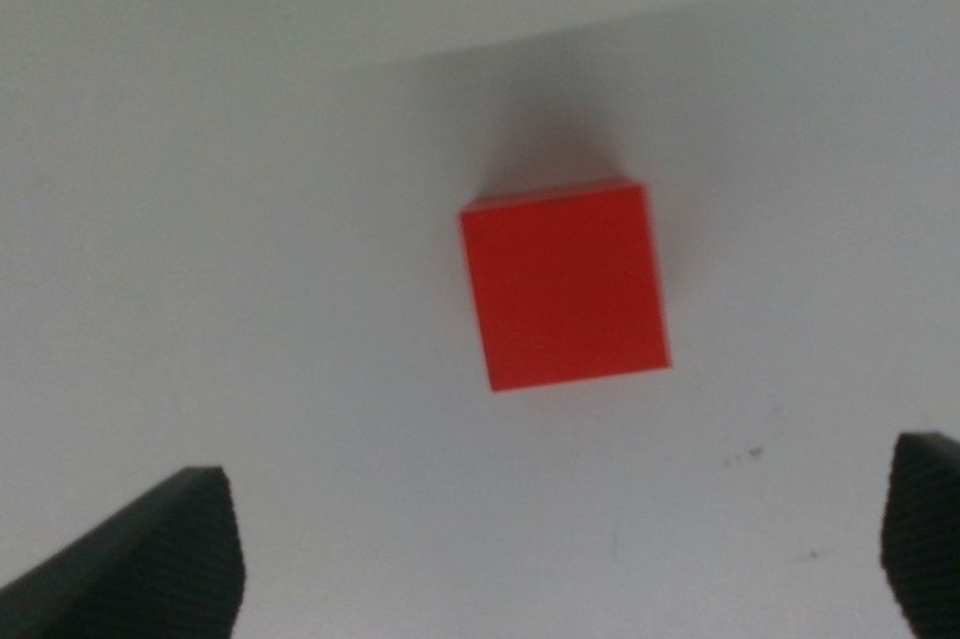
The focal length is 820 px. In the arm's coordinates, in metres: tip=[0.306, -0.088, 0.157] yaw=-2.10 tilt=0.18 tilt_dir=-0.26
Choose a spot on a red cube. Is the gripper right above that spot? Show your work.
Red cube: pixel (563, 267)
Spot straight below the gripper: (562, 343)
Error right in the image ≈ 0.001 m
Error up in the image ≈ 0.020 m
Image right, in the arm's axes = (cos(yaw), sin(yaw)) = (cos(-2.10), sin(-2.10)) = (-0.505, -0.863)
Image up, in the arm's axes = (-sin(yaw), cos(yaw)) = (0.863, -0.505)
Move = error right · image right + error up · image up = 0.001 · (-0.505, -0.863) + 0.020 · (0.863, -0.505) = (0.017, -0.011) m
Target = tip + move = (0.306, -0.088) + (0.017, -0.011) = (0.323, -0.099) m
Length of the move = √(0.017² + (-0.011)²) = 0.02025 m
Lined up (within 0.02 m)? 0.02025 ≥ 0.02, so no
